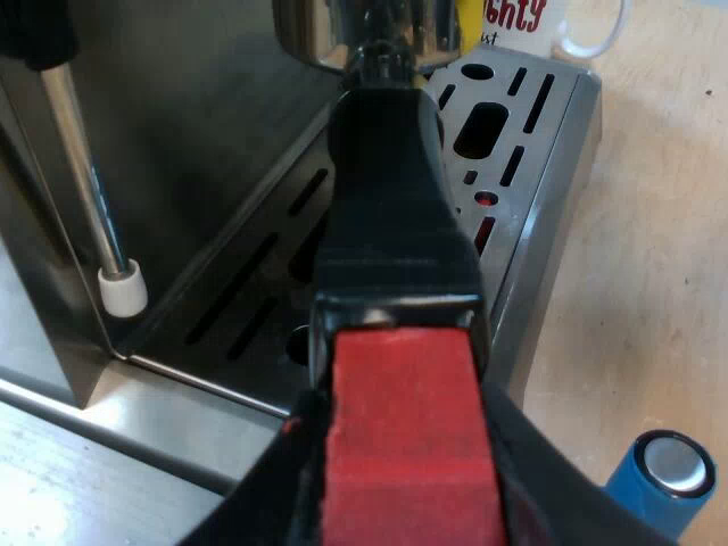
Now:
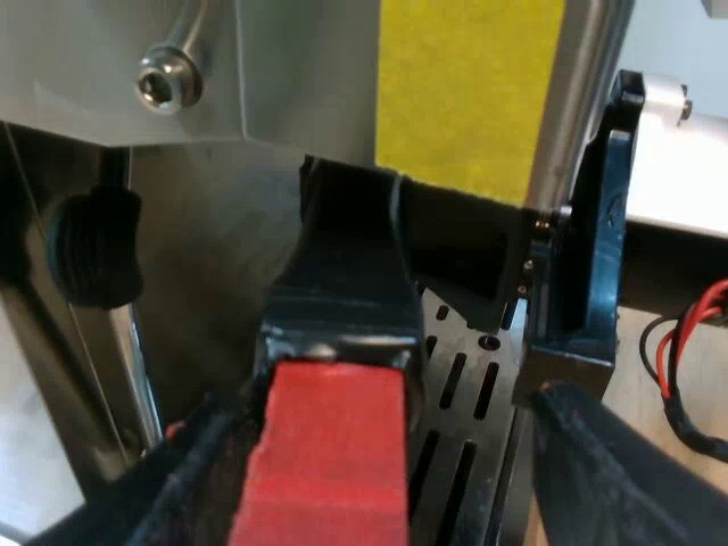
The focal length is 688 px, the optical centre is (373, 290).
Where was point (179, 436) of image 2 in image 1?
on the gripper
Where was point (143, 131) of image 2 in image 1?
out of view
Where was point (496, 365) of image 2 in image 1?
[492, 225]
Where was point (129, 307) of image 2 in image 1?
[66, 83]
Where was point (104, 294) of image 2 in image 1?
[33, 55]
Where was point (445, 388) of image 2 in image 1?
hidden
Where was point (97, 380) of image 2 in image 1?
[40, 175]
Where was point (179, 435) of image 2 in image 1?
on the gripper
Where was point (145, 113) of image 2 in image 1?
out of view
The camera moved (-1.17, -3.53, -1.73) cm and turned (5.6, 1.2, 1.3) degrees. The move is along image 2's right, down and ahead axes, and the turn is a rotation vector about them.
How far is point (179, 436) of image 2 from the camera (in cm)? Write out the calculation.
In image 1: it moves with the camera, so can't triangulate
Depth by eye ≈ 9.9 cm
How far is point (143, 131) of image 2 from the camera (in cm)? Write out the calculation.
In image 1: out of view, so can't triangulate
Depth by eye ≈ 12.7 cm
